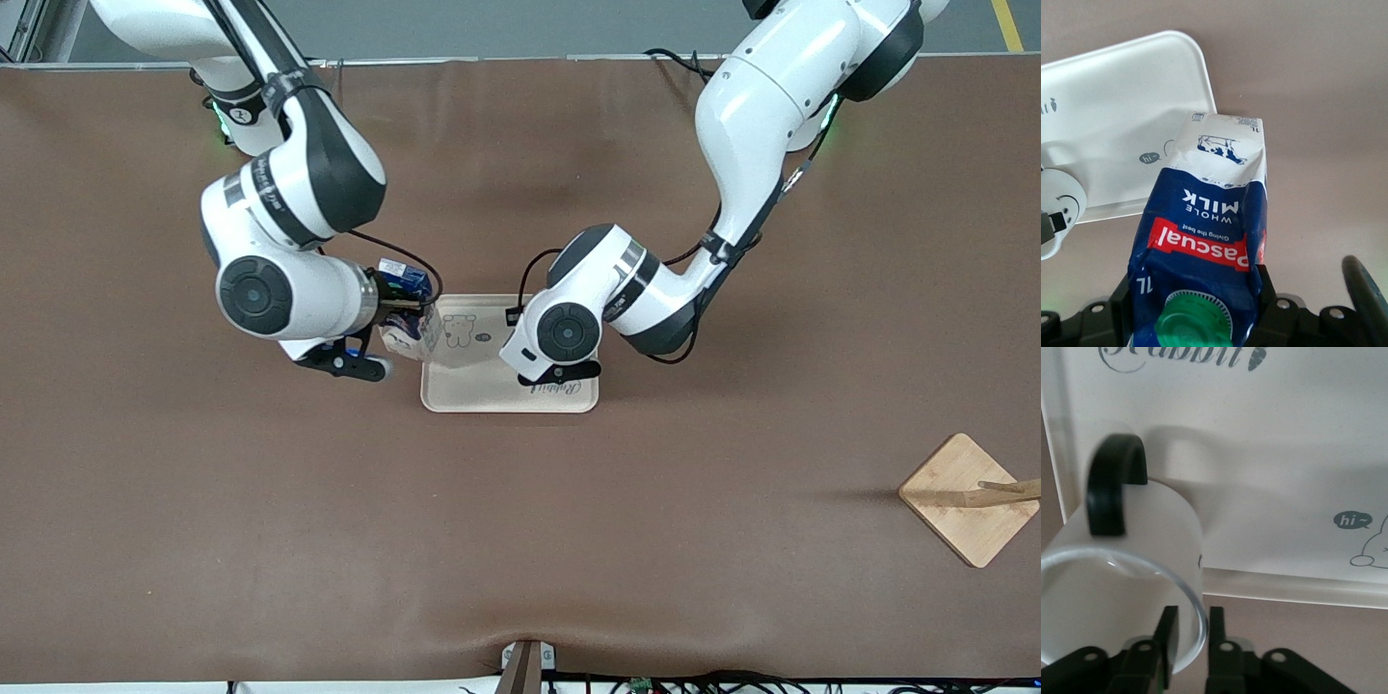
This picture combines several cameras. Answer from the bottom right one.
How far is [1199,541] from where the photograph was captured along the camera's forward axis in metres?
0.200

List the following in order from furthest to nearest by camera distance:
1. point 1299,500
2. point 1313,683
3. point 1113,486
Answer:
point 1299,500 > point 1113,486 > point 1313,683

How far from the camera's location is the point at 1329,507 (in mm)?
210

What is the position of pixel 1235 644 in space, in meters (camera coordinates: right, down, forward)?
(0.008, 0.049, 0.120)

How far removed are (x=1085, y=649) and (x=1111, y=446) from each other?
8.5cm

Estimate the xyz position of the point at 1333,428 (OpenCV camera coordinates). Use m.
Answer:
(0.069, -0.053, 0.176)

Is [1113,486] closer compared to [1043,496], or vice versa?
[1113,486]

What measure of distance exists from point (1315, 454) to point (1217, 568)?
0.382ft

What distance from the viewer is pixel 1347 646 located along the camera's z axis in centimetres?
31.5

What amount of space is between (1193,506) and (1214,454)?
41mm

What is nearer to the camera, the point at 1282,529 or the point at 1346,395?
the point at 1346,395

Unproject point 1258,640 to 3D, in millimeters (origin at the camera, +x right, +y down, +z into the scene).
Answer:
(45, 122, 310)

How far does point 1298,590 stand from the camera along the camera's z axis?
0.257m

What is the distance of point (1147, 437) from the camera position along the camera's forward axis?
0.181 metres

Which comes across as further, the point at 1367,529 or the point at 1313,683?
the point at 1367,529

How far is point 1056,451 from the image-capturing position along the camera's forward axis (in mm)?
182

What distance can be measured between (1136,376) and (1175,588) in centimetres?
12.7

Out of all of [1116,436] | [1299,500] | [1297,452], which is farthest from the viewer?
[1299,500]

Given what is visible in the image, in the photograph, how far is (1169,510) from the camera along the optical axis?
0.578 feet

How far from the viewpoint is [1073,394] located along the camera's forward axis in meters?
0.166

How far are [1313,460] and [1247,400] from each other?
0.056 meters

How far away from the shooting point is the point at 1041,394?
16.0 cm

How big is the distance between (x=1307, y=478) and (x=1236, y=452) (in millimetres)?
50
